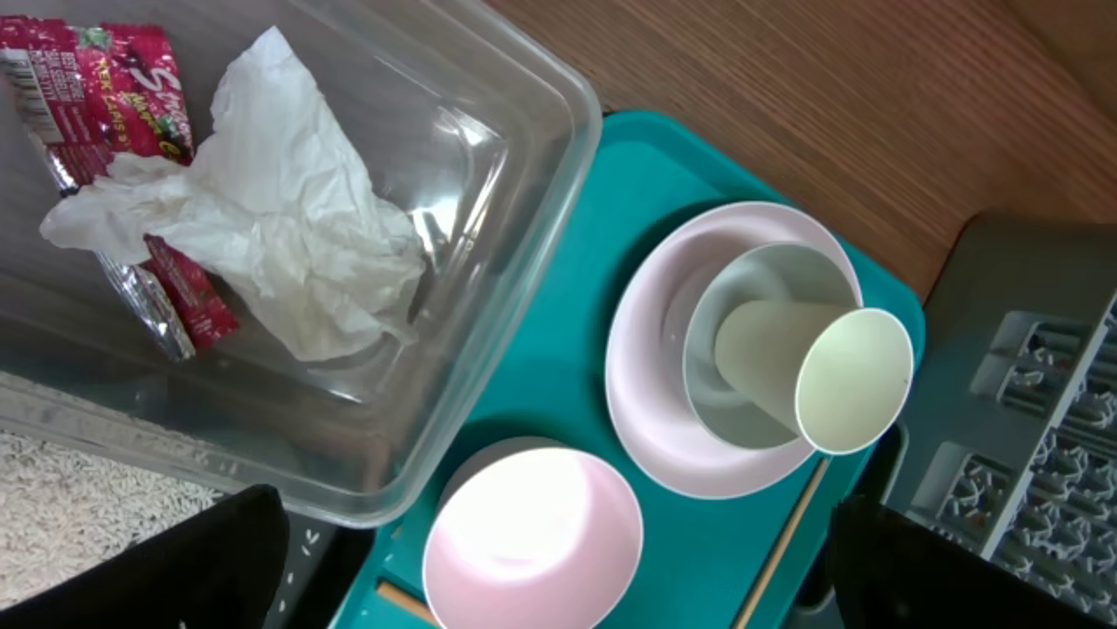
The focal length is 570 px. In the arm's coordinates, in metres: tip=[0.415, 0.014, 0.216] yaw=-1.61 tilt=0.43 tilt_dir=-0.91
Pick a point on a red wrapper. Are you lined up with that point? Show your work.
Red wrapper: pixel (91, 76)
Spot straight below the gripper: (420, 307)
Gap right in the image ≈ -0.123 m
Gap up in the image ≈ 0.100 m
Image right, in the arm's axes = (cos(yaw), sin(yaw)) = (cos(-1.61), sin(-1.61)) = (-0.039, -0.999)
Image up, in the arm's axes = (-sin(yaw), cos(yaw)) = (0.999, -0.039)
Move = gap right × image right + gap up × image up = -0.123 × (-0.039, -0.999) + 0.100 × (0.999, -0.039) = (0.105, 0.119) m
New position = tip + move = (0.415, 0.014) + (0.105, 0.119) = (0.520, 0.133) m
Length of the move = √(0.105² + 0.119²) = 0.159 m
Lined up (within 0.02 m)? 0.159 ≥ 0.02, so no
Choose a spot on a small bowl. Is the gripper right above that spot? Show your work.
Small bowl: pixel (536, 532)
Spot straight below the gripper: (420, 307)
Gap right in the image ≈ 0.061 m
Gap up in the image ≈ -0.136 m
Image right, in the arm's axes = (cos(yaw), sin(yaw)) = (cos(-1.61), sin(-1.61)) = (-0.039, -0.999)
Image up, in the arm's axes = (-sin(yaw), cos(yaw)) = (0.999, -0.039)
Move = gap right × image right + gap up × image up = 0.061 × (-0.039, -0.999) + (-0.136) × (0.999, -0.039) = (-0.138, -0.056) m
New position = tip + move = (0.415, 0.014) + (-0.138, -0.056) = (0.277, -0.042) m
Length of the move = √((-0.138)² + (-0.056)²) = 0.149 m
Lined up (within 0.02 m)? 0.149 ≥ 0.02, so no
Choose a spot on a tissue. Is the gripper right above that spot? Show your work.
Tissue: pixel (273, 212)
Spot straight below the gripper: (420, 307)
Gap right in the image ≈ -0.063 m
Gap up in the image ≈ 0.050 m
Image right, in the arm's axes = (cos(yaw), sin(yaw)) = (cos(-1.61), sin(-1.61)) = (-0.039, -0.999)
Image up, in the arm's axes = (-sin(yaw), cos(yaw)) = (0.999, -0.039)
Move = gap right × image right + gap up × image up = -0.063 × (-0.039, -0.999) + 0.050 × (0.999, -0.039) = (0.052, 0.061) m
New position = tip + move = (0.415, 0.014) + (0.052, 0.061) = (0.467, 0.075) m
Length of the move = √(0.052² + 0.061²) = 0.080 m
Lined up (within 0.02 m)? 0.080 ≥ 0.02, so no
